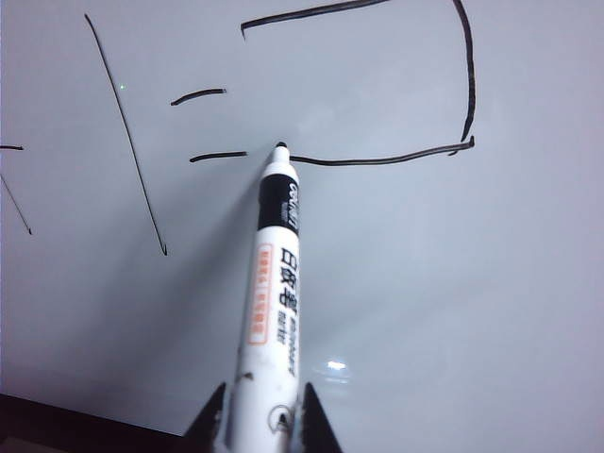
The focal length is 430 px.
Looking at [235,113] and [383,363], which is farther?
[383,363]

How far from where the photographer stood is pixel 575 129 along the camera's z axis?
0.149m

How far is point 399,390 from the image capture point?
0.267 m

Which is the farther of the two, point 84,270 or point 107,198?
point 84,270

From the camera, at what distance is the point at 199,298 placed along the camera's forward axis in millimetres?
266

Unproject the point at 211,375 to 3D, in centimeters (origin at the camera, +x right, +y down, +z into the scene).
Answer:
(-7.1, 11.1, 31.9)

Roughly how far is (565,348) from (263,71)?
19.2 cm

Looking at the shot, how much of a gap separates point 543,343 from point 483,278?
5.1 centimetres

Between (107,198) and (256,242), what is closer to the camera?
(256,242)

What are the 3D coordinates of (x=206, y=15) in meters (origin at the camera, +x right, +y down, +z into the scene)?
(-0.037, -0.077, 0.159)

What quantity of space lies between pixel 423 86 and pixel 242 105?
72mm

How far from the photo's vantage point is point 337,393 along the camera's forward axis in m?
0.288

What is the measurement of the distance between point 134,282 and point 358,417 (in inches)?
6.96

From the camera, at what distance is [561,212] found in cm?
16.9

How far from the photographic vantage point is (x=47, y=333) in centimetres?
35.2

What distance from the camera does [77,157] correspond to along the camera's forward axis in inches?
8.70

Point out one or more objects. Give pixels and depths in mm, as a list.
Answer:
- whiteboard (425, 284): 210 mm
- math problem (199, 94): 180 mm
- marker pen (275, 302): 110 mm
- answer (377, 159): 176 mm

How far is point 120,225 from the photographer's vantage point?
9.60 inches
